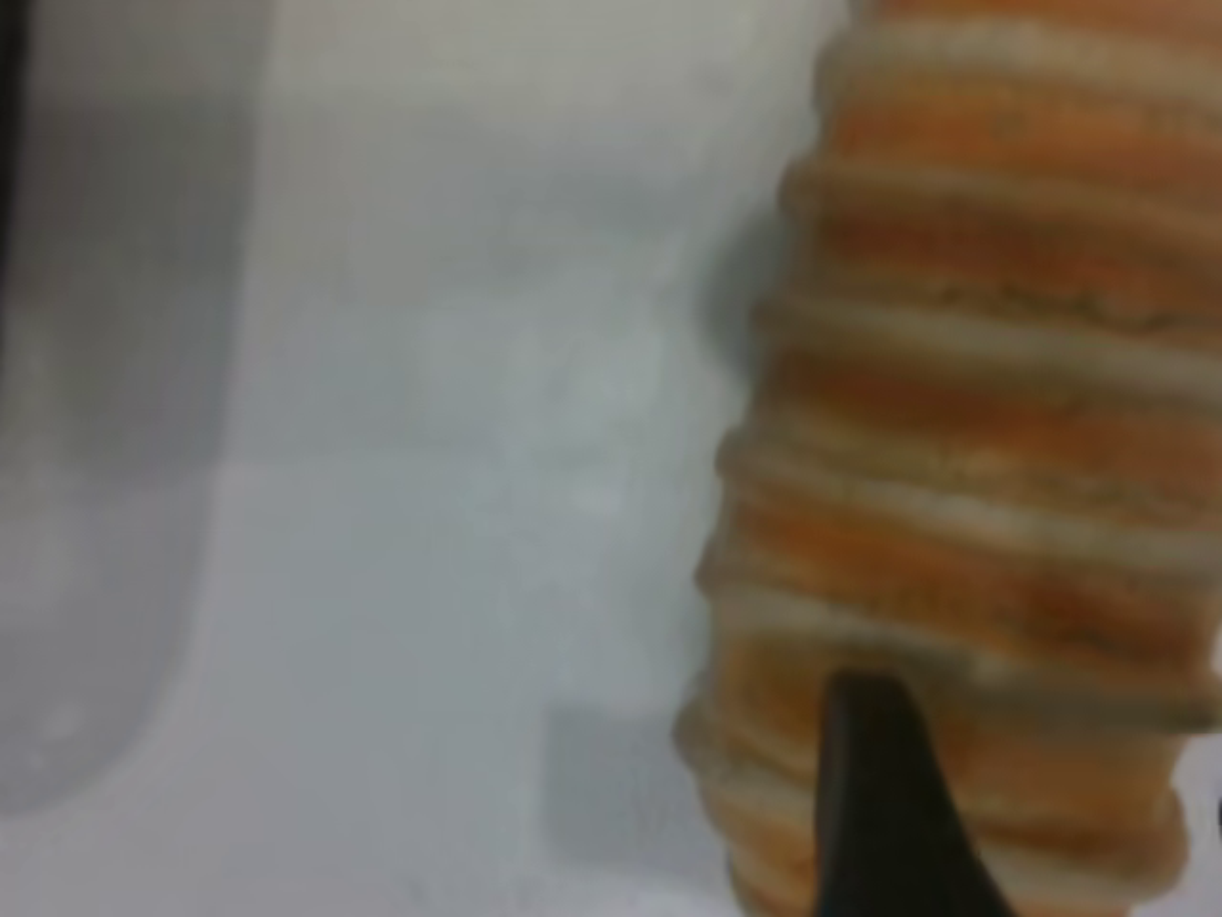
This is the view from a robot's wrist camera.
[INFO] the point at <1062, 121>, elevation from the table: 41 mm.
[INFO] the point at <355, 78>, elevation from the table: 0 mm.
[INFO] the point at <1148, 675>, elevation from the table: 42 mm.
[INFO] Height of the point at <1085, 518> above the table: 44 mm.
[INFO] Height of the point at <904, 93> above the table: 34 mm.
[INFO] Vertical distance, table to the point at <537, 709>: 0 mm.
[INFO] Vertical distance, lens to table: 165 mm.
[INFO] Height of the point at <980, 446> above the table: 42 mm.
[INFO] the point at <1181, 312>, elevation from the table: 43 mm.
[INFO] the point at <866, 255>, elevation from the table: 35 mm.
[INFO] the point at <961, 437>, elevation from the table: 41 mm.
